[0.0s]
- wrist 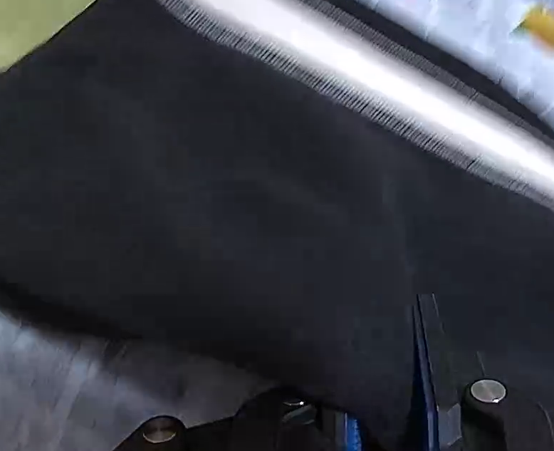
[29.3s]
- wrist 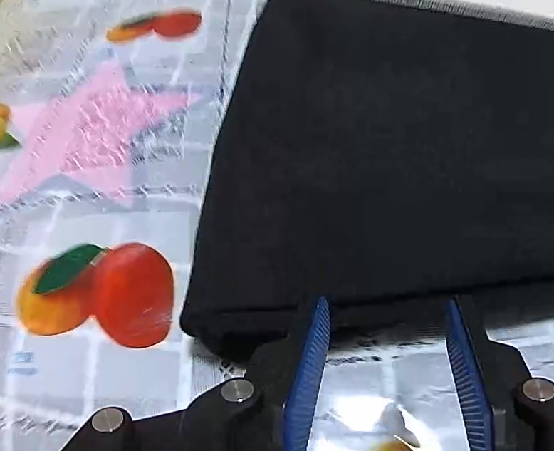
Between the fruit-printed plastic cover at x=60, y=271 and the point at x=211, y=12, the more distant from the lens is the point at x=211, y=12.
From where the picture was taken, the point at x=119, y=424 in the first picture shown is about 0.125 metres away.
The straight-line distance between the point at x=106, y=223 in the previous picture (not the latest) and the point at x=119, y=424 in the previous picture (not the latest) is 0.062 metres.
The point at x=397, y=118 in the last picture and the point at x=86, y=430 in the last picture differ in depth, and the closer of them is the point at x=86, y=430 in the last picture.
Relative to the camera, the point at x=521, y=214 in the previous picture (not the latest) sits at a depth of 0.191 metres.
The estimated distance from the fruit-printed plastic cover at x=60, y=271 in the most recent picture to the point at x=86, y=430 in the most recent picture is 0.145 metres.
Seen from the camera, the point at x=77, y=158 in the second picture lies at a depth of 0.245 metres.
